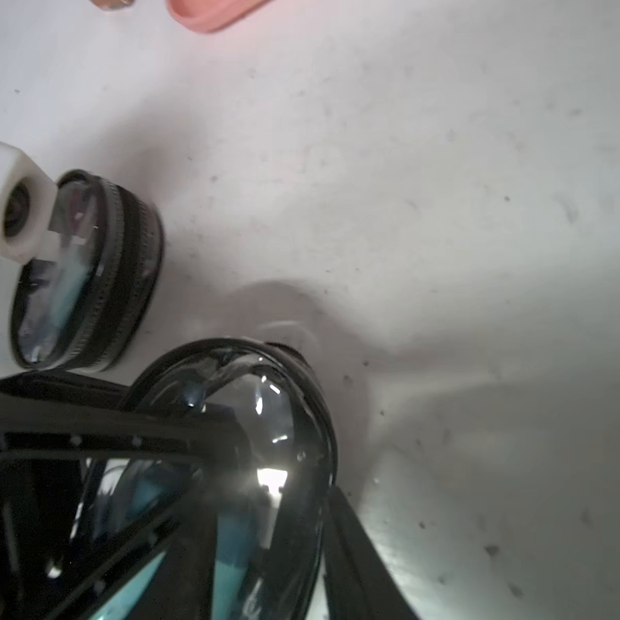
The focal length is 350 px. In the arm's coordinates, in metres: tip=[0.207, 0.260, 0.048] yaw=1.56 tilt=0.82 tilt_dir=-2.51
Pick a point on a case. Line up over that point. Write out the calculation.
Case: pixel (275, 429)
Where the gripper would land: (291, 492)
Gap right in the image ≈ -0.005 m
Gap up in the image ≈ 0.017 m
Image right, in the arm's axes = (cos(yaw), sin(yaw)) = (cos(1.56), sin(1.56)) = (0.011, 1.000)
Image up, in the arm's axes = (-sin(yaw), cos(yaw)) = (-1.000, 0.011)
Move = gap right × image right + gap up × image up = -0.005 × (0.011, 1.000) + 0.017 × (-1.000, 0.011) = (-0.017, -0.005) m
Goal = tip + move = (0.207, 0.260) + (-0.017, -0.005) = (0.190, 0.255) m
Distance to move = √((-0.017)² + (-0.005)²) = 0.018 m
Lined up before moving (within 0.02 m)? 0.018 < 0.02, so yes
